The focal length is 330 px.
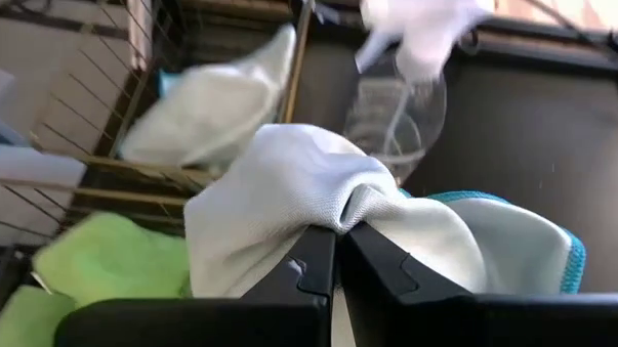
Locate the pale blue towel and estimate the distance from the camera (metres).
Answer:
(313, 201), 0.090 metres

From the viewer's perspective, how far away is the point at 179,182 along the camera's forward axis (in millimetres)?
358

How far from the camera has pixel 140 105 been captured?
1.452 feet

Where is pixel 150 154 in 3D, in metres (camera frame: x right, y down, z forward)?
(-0.165, -0.020, 0.347)

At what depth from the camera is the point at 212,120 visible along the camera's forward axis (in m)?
0.35

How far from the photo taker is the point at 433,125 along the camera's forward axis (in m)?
0.29

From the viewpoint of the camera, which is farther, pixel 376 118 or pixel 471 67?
pixel 471 67

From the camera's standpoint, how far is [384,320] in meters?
0.06

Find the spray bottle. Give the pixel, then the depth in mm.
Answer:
(401, 104), 283 mm

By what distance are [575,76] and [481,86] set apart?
156 millimetres

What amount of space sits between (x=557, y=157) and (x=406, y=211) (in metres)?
0.46

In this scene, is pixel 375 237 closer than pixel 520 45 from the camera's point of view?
Yes

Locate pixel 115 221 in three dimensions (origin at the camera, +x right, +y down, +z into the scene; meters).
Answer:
(-0.155, 0.039, 0.266)

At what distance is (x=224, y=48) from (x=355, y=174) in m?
0.45

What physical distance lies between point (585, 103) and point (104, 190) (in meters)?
0.65

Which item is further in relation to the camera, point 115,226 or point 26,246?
point 26,246

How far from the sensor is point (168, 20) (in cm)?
48.1

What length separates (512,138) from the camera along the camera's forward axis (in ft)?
1.47

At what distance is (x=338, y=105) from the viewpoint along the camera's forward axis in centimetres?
45.9
